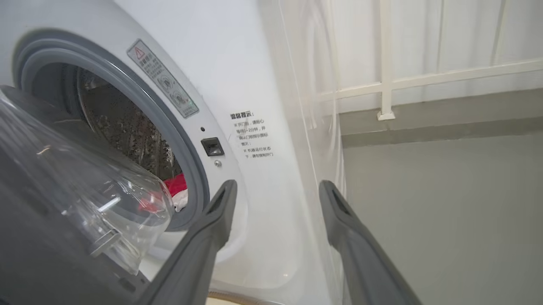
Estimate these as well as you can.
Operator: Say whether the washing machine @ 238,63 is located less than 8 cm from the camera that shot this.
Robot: nope
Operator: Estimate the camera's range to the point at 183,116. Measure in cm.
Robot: approx. 22.2 cm
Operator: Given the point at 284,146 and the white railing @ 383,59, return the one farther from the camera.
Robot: the white railing @ 383,59
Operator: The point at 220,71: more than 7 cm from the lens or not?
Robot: yep
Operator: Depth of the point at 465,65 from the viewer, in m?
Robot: approx. 0.783 m
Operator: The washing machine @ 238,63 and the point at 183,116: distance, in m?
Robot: approx. 0.100 m
